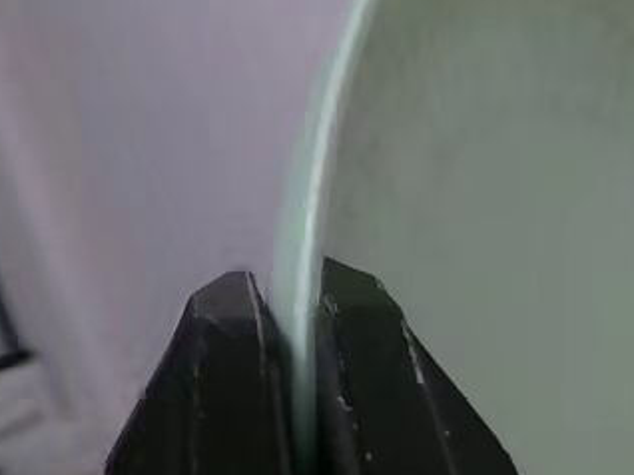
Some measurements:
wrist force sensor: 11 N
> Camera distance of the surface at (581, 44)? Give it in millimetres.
Around 160 mm.
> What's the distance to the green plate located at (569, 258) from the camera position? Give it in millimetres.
The camera is 158 mm from the green plate located at (569, 258).
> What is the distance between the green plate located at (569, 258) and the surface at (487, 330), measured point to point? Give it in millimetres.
The distance is about 29 mm.
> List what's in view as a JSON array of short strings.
["black gripper fingers", "pale green object with a thin curved rim", "pale blurry background surface", "dark blurry object at left edge"]
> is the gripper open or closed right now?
It's closed on the thin edge of something.
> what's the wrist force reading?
11 N
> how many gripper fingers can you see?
Two
